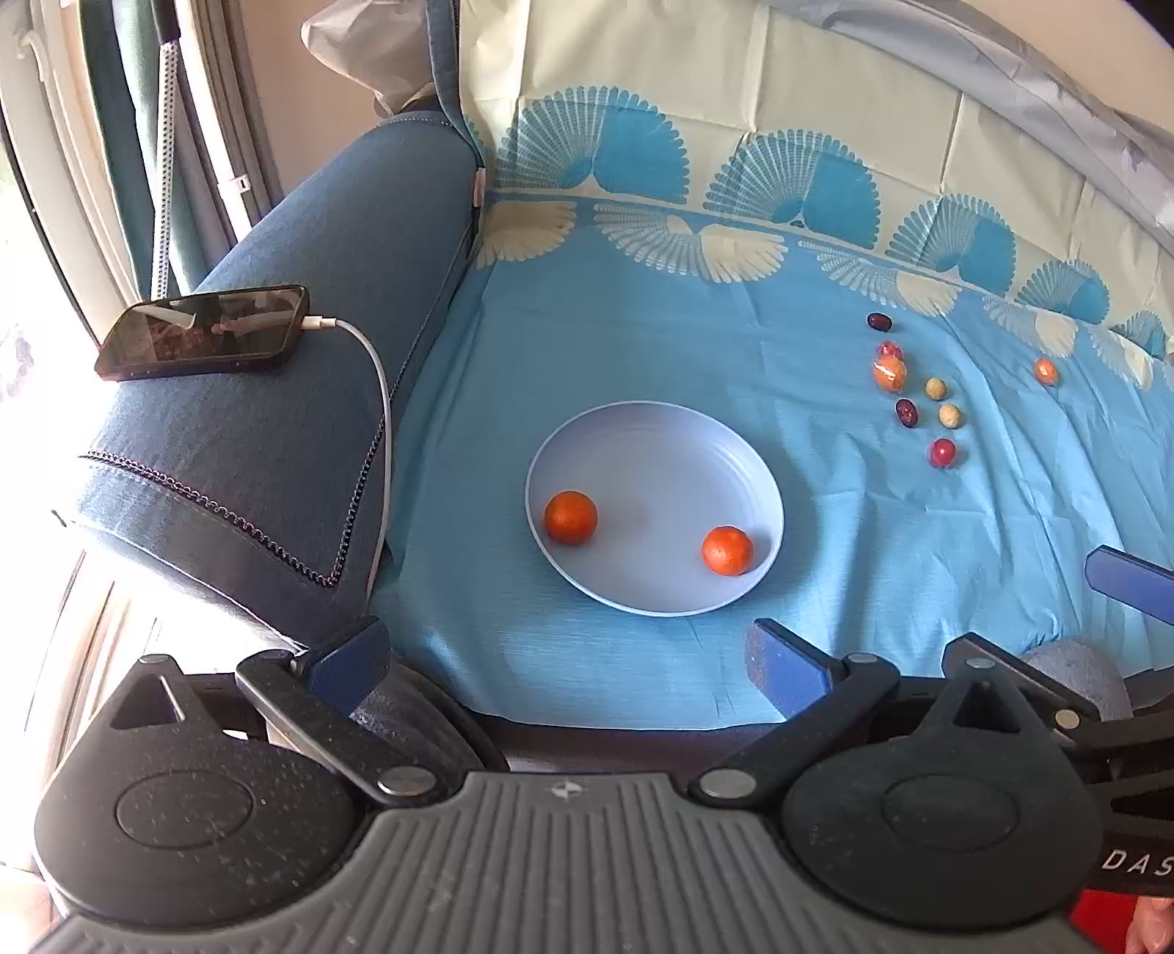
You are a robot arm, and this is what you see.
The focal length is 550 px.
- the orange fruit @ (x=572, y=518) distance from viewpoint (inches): 15.1
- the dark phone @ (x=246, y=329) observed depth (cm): 29.8
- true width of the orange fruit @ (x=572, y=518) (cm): 3.8
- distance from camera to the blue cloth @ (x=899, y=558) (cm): 39.8
